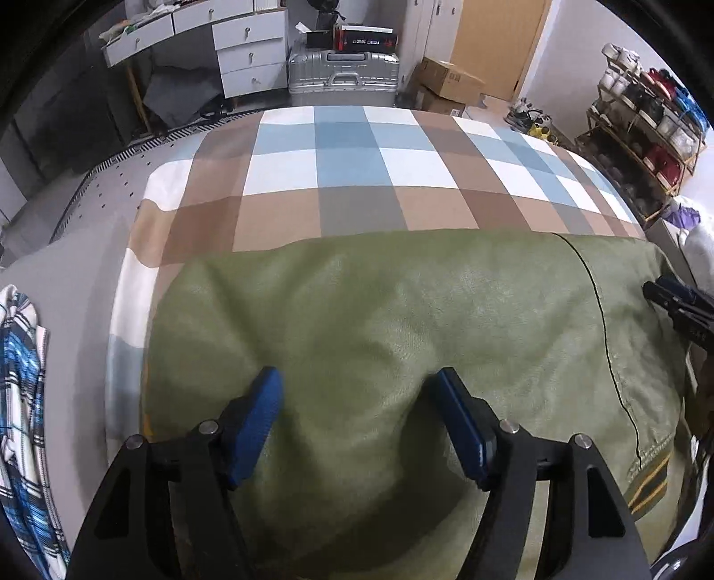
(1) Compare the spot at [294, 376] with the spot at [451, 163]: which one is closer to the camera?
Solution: spot at [294, 376]
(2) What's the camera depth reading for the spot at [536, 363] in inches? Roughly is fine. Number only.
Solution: 4
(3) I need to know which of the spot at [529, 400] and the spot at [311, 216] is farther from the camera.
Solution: spot at [311, 216]
